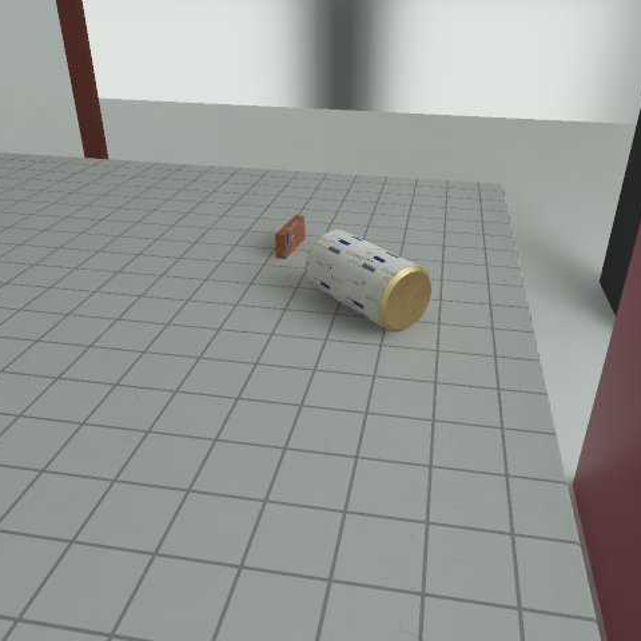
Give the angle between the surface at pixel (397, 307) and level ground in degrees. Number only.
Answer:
90
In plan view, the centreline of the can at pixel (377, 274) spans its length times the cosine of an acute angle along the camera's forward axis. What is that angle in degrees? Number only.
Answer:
36
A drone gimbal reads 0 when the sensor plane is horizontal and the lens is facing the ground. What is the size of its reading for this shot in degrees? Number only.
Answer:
61
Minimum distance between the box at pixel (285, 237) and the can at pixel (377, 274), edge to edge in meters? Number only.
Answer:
0.089
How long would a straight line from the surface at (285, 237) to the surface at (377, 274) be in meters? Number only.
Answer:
0.194
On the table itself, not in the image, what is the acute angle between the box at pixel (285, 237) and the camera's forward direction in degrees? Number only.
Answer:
18
